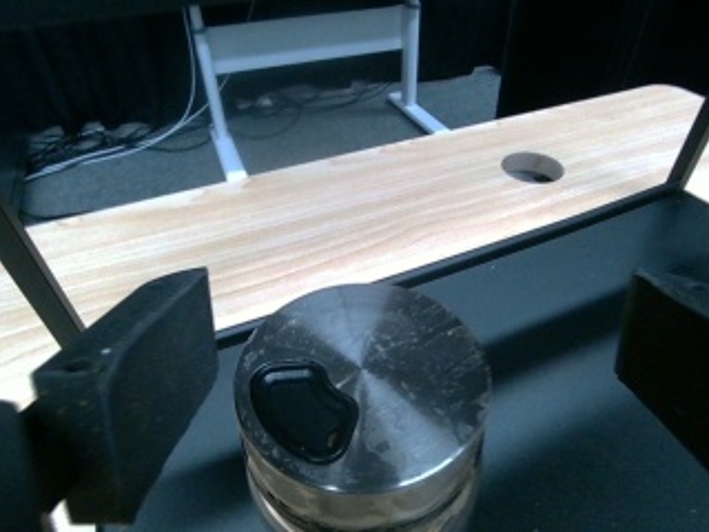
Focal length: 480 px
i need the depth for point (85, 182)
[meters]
1.60 metres
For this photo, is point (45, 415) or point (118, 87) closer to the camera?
point (45, 415)
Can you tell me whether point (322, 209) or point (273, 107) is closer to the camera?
point (322, 209)
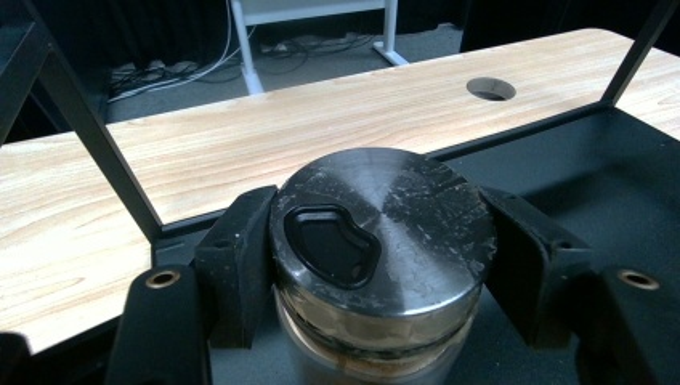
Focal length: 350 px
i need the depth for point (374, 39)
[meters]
2.11 metres
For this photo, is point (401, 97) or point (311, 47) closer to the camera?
point (401, 97)
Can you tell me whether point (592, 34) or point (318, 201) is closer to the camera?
point (318, 201)
